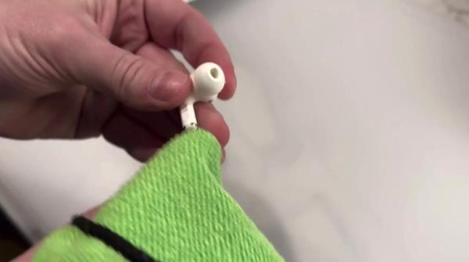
### What is the distance between the camera and the spot at pixel (30,15)?
415 millimetres

### How far is the spot at pixel (388,149) to the spot at pixel (286,98)?
64 millimetres

### The white earbud — depth?
394 millimetres

### Please report the distance between the lens and the spot at pixel (388,149).
492 millimetres

### What is the distance between the spot at pixel (30,15) and the white earbud at (202,91), measured point to point?
86 millimetres

### Depth-wise, the spot at pixel (286,98) or the spot at pixel (62,48): which comes first?
the spot at pixel (62,48)

